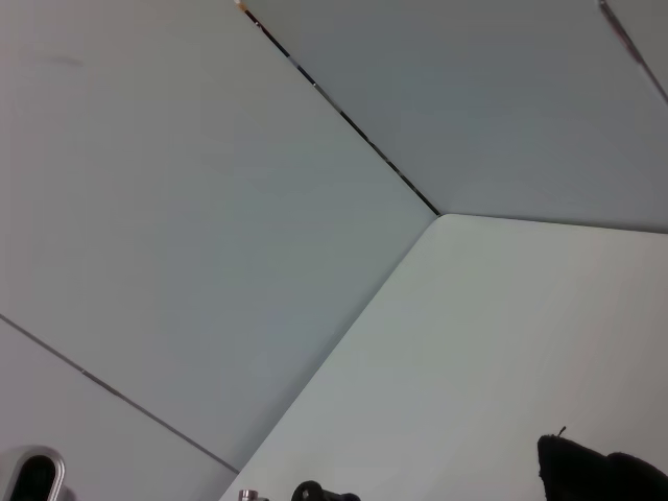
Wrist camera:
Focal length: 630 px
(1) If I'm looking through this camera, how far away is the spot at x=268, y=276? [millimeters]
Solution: 727
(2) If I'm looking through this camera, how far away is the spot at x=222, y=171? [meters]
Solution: 0.689
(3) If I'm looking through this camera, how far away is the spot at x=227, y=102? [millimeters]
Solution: 681
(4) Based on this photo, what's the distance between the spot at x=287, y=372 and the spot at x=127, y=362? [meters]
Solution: 0.183
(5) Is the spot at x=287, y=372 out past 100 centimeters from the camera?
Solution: No.
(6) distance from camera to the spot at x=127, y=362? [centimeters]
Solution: 67.4
